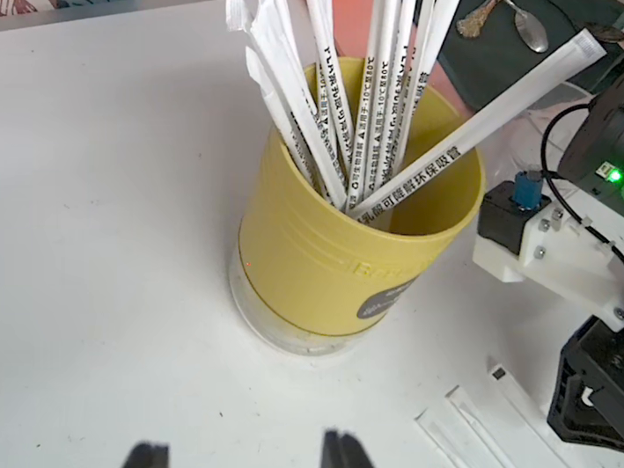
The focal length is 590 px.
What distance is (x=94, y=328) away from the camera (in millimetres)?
380

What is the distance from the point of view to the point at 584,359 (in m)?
0.32

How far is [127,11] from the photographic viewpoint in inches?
20.78

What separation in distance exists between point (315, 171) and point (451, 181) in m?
0.08

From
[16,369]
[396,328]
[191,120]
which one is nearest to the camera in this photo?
[16,369]

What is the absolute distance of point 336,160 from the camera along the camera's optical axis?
34.7 centimetres

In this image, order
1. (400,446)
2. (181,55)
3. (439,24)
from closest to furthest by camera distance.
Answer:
(439,24)
(400,446)
(181,55)

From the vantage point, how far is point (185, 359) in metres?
0.39

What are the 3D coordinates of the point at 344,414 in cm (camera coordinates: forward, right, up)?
(40.6, 1.7, -10.3)

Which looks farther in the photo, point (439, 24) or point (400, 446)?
point (400, 446)

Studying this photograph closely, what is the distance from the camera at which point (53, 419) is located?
349 mm

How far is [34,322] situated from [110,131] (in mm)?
154

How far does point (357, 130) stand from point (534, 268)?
125mm

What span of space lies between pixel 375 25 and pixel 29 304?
0.27 m

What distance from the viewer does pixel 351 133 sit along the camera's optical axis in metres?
0.35

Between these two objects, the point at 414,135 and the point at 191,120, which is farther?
the point at 191,120

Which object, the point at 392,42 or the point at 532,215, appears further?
the point at 532,215

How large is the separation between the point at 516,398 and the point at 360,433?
0.392 feet

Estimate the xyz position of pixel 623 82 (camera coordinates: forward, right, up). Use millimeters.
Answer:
(269, 134, 64)

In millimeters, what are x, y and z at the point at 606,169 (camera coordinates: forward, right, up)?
(269, 125, 29)

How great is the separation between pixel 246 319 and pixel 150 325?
2.51 inches

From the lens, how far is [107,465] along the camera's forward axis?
0.35 m

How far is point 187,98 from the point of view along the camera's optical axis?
1.625 ft
